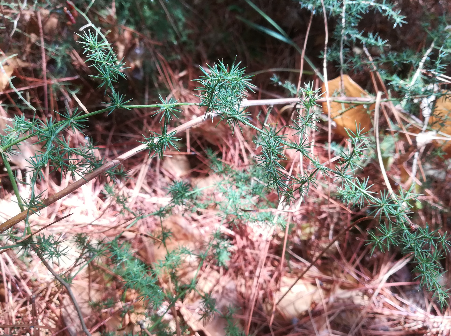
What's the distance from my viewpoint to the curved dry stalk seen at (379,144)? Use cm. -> It's 17 centimetres away.
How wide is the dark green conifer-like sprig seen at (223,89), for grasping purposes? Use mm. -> Close to 25 millimetres.
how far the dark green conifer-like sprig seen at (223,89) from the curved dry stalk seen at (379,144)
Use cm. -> About 9 centimetres.
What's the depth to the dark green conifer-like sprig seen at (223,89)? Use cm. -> Estimated at 14 centimetres.
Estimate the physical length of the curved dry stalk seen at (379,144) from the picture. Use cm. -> I'd say 6 centimetres.
